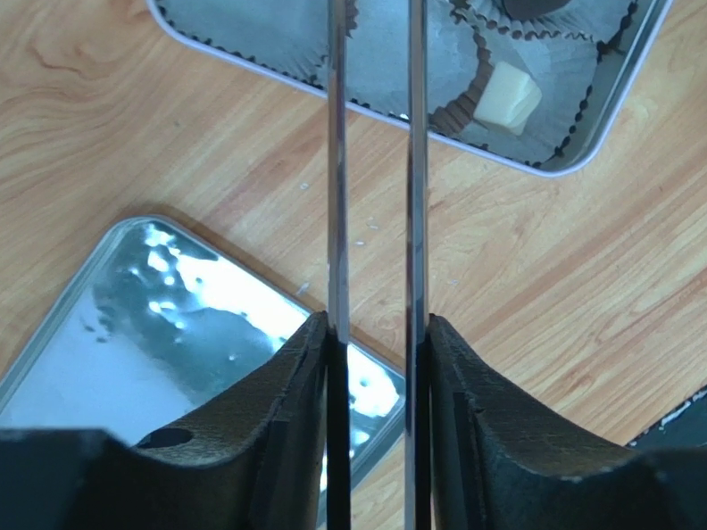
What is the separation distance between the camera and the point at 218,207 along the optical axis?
0.938 feet

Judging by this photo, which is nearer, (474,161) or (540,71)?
(540,71)

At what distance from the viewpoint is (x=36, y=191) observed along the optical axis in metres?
0.278

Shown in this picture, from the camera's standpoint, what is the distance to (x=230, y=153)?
0.277 metres

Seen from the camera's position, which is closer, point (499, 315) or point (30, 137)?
point (30, 137)

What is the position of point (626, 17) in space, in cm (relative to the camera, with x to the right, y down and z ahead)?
(11.5, -10.5, 23.7)

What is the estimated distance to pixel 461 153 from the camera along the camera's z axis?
284 millimetres

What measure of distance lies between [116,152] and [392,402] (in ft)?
0.636

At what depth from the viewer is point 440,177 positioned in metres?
0.288

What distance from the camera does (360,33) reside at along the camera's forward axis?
24.3cm

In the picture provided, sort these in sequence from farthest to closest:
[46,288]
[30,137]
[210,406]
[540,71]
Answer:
[46,288] > [30,137] > [540,71] > [210,406]

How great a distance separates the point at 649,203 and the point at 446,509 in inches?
10.30

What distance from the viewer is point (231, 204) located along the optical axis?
286mm

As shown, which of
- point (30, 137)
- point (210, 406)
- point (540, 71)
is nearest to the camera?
point (210, 406)

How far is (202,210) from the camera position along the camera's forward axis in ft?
0.938

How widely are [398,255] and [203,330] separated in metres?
0.109

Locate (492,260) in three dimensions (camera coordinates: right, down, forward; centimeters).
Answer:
(7.4, -0.2, 30.5)

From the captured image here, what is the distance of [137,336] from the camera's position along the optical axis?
1.000 feet

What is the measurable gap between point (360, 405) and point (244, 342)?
0.245 ft

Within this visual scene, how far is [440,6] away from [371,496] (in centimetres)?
27.4

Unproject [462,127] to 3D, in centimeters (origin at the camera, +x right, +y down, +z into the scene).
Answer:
(4.8, -6.1, 25.2)

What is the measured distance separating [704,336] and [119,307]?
327 mm

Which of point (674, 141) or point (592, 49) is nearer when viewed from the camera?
point (592, 49)
